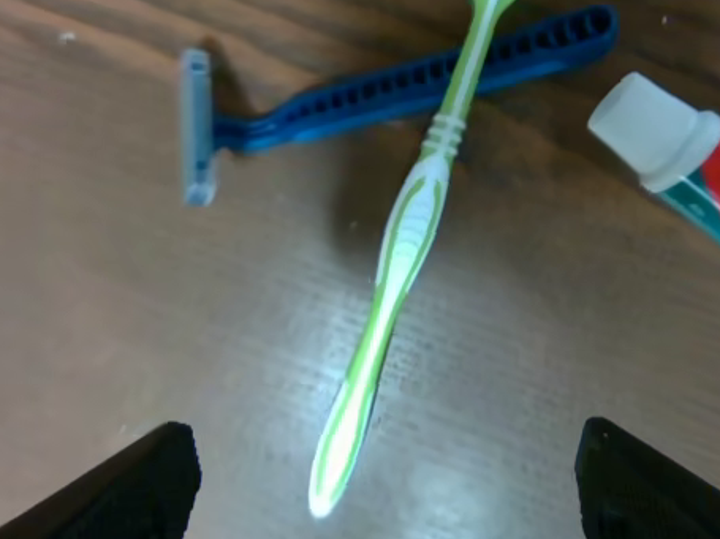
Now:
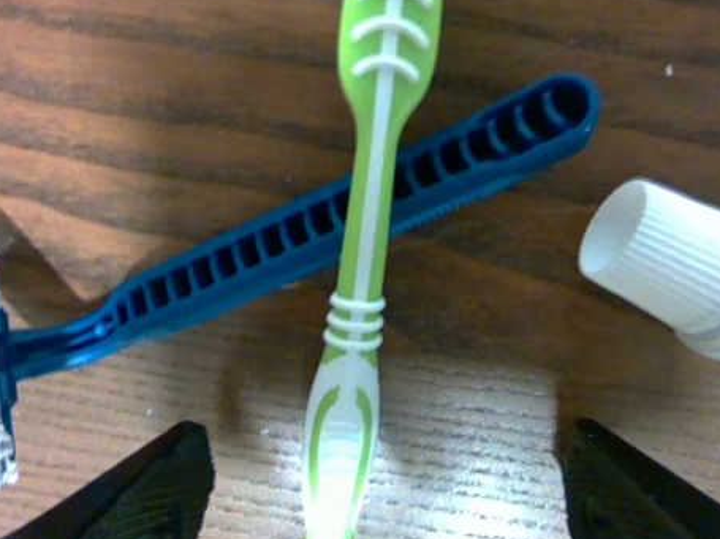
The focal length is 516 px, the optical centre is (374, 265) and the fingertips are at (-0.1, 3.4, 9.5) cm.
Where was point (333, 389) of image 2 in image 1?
[421, 178]
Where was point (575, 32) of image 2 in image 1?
out of view
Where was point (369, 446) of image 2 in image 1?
[435, 221]
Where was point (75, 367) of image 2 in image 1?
[251, 150]
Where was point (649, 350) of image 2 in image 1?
[622, 205]
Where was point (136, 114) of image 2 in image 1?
out of view
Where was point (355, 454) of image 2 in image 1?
[426, 220]
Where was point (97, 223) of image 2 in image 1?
[279, 60]
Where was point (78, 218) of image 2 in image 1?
[267, 55]
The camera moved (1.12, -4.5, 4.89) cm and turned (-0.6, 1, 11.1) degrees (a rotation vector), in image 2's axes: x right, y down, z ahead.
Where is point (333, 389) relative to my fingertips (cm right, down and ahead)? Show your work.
In image 1: (421, 178)
Lens distortion: small
Without the rotation = (421, 178) rotated by (0.6, -1, -11.1) degrees = (394, 166)
Parallax in y = 166 − 389 = -223 px
Pixels from centre = 166 − 265 = -99 px
Depth = (focal length × move down − pixels from centre × move ahead) / parallax = (516 × (-4.5) − (-99) × 4.89) / (-223) = (-2322 − (-484.11)) / (-223) = -1837.89 / (-223) = 8.2 cm
Right of the camera = (x − centre x) × depth / focal length = (333 − 374) × 8.2 / 516 = -0.7 cm
Down from the camera = (y − centre y) × depth / focal length = (389 − 265) × 8.2 / 516 = 2.0 cm
Offset = (right, down, depth) − fingertips = (-0.7, 2.0, 8.2) − (-0.1, 3.4, 9.5) = (-0.6, -1.4, -1.3) cm
Between the fingers? maybe
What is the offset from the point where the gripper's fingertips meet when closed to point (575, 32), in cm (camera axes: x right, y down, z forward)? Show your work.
In image 1: out of view, so can't triangulate
Depth ≈ 7.9 cm
Right of the camera = (x − centre x) × depth / focal length = (575 − 374) × 7.9 / 516 = 3.1 cm
Down from the camera = (y − centre y) × depth / focal length = (32 − 265) × 7.9 / 516 = -3.6 cm
Offset = (right, down, depth) − fingertips = (3.1, -3.6, 7.9) − (-0.1, 3.4, 9.5) = (3.2, -7.0, -1.6) cm
Between the fingers? no
